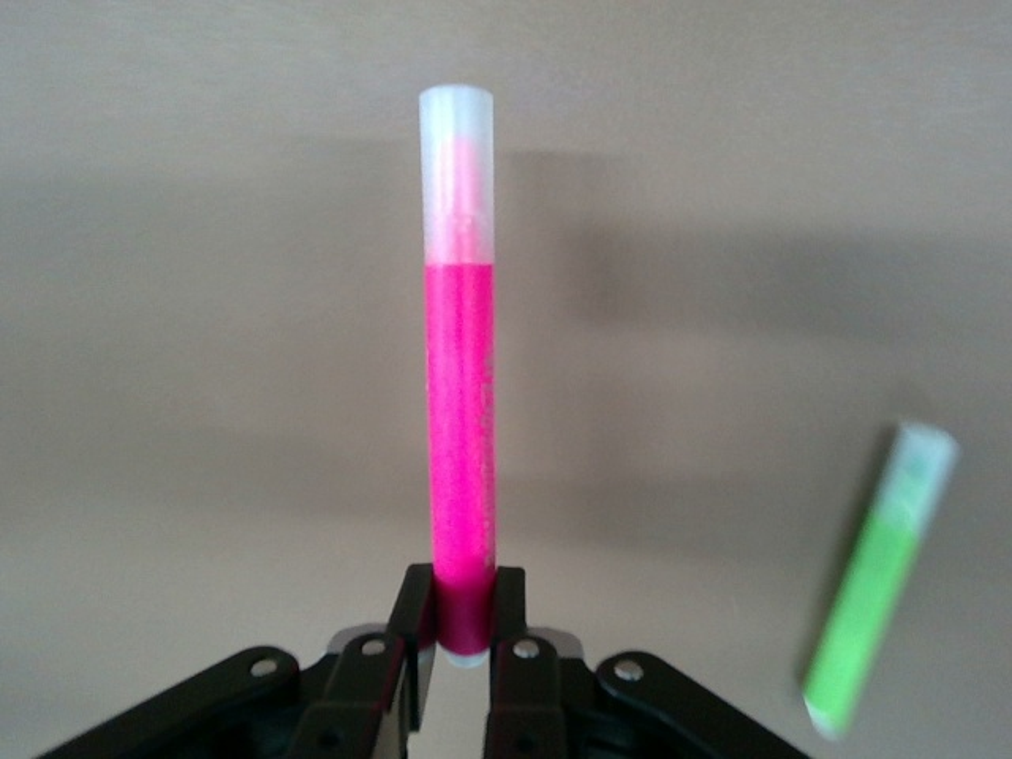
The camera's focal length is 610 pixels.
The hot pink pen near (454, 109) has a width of 14 millimetres.
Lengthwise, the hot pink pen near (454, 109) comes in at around 126 millimetres.
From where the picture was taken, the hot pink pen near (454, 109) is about 122 millimetres away.
